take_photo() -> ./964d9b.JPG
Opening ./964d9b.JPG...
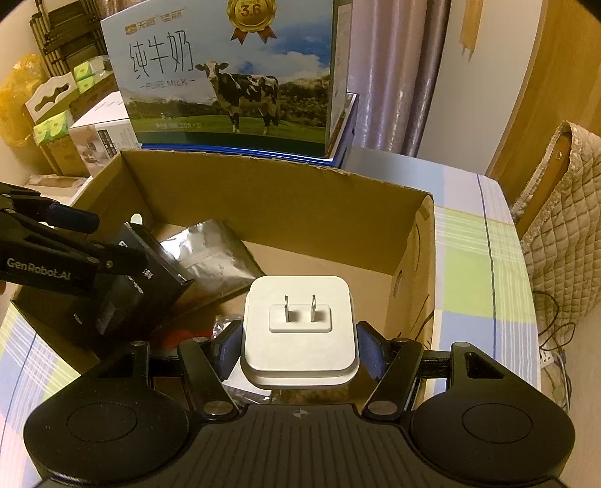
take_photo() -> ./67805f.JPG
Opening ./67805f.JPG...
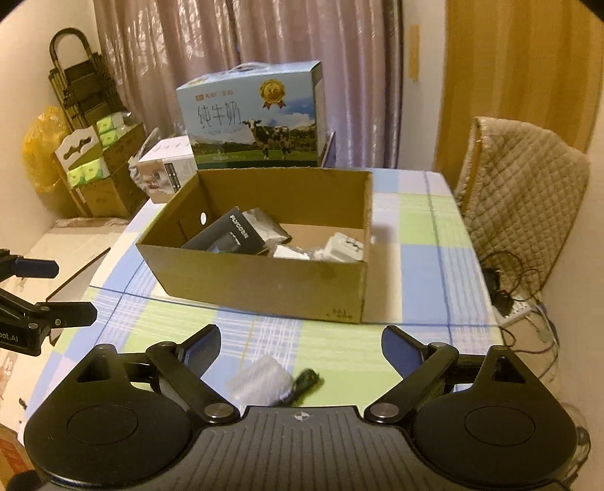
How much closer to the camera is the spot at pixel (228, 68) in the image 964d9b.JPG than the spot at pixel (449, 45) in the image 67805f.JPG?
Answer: 0.197 m
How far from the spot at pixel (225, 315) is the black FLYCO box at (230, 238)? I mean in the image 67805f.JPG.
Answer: 0.120 m
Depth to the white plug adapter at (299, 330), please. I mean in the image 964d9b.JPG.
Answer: 0.118 m
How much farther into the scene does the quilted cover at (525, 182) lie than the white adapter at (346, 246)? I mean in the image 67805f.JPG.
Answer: 0.089 m
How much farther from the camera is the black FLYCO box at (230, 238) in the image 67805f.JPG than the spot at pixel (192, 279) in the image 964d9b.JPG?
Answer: 0.199 m
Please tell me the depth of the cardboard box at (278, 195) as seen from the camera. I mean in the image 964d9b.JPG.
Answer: 0.250 m
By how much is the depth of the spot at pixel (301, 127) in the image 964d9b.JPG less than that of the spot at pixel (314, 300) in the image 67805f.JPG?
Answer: 0.105 m
